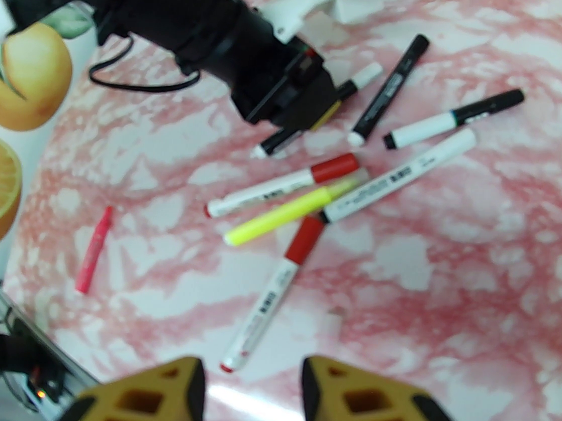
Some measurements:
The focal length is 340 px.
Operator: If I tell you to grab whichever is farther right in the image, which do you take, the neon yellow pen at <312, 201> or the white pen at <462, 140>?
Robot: the white pen
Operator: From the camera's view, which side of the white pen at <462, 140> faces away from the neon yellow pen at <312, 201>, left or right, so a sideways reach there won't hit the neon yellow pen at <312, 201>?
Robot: right
